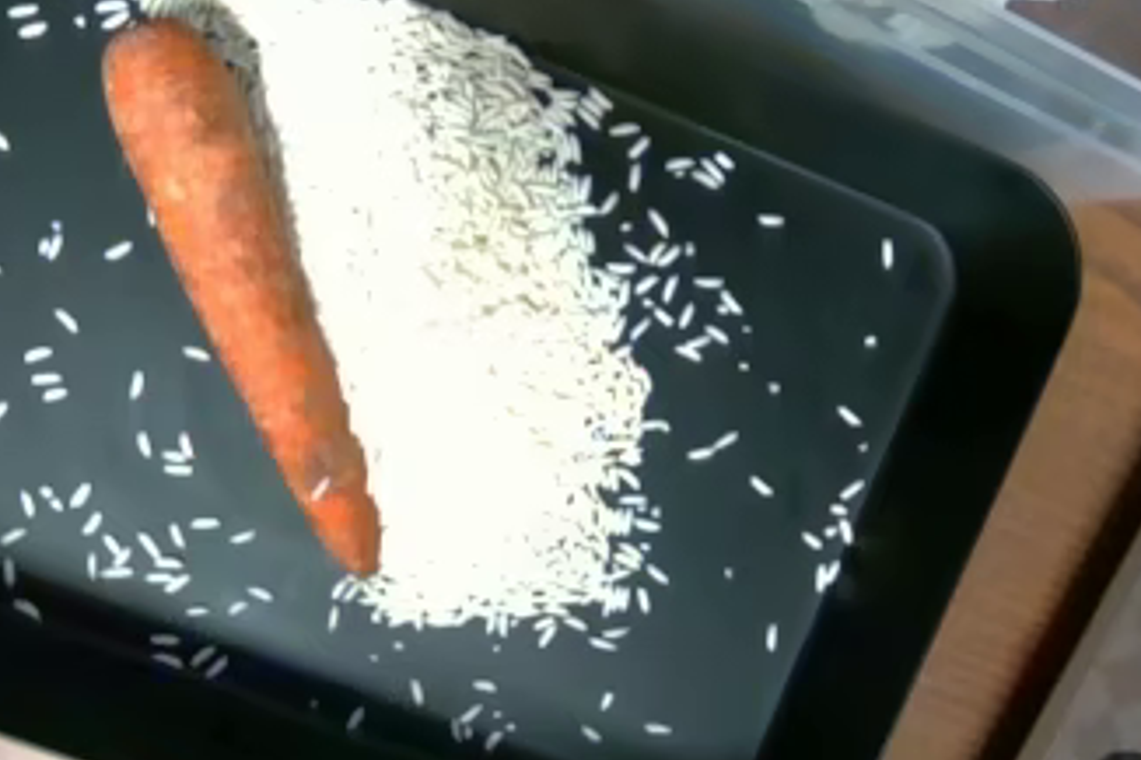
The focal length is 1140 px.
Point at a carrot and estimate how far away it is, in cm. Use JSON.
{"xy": [173, 96], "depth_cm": 23.5}
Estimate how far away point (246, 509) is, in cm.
27.2
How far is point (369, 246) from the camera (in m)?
0.265
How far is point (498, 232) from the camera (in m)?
0.267
